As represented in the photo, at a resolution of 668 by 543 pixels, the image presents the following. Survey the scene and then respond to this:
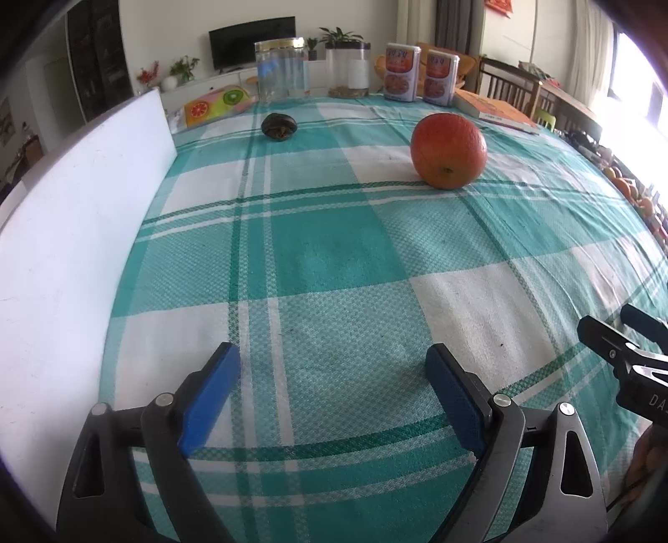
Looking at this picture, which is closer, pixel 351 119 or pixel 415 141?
pixel 415 141

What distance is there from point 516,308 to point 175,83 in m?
3.045

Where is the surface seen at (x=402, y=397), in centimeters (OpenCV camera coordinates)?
(3.2, 5.3, 10.3)

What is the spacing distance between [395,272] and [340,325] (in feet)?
0.151

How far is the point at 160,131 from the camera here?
8.18 inches

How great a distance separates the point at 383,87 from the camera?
1.277ft

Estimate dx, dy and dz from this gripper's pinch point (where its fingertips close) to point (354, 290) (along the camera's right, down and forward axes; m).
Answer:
(0.013, -0.027, 0.007)

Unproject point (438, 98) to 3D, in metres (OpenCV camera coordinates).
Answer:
(0.212, -0.350, 0.386)

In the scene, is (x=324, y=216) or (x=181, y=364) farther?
(x=324, y=216)

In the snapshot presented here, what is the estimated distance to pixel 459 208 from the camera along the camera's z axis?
0.182 m

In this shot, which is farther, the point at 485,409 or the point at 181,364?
the point at 181,364

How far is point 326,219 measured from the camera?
0.173m

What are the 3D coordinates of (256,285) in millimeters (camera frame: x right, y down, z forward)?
(-41, 5, 139)

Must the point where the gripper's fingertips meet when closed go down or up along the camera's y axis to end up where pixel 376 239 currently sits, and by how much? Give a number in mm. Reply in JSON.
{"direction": "up", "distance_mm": 59}

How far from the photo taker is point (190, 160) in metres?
0.248

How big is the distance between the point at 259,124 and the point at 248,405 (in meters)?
0.345

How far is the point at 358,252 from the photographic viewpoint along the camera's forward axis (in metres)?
0.154

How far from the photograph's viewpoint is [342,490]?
7.8 cm

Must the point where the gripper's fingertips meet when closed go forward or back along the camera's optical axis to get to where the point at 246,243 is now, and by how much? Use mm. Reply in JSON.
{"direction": "forward", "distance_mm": 30}

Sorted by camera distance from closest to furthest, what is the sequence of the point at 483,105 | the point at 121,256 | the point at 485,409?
the point at 485,409, the point at 121,256, the point at 483,105

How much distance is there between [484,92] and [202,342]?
2576 millimetres

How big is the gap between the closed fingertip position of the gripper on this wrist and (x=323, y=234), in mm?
70

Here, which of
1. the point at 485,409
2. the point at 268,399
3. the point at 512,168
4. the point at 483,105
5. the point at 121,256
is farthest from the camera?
the point at 483,105

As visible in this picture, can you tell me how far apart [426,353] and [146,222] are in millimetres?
232

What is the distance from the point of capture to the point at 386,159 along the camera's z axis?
0.229 metres

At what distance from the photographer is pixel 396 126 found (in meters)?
0.291
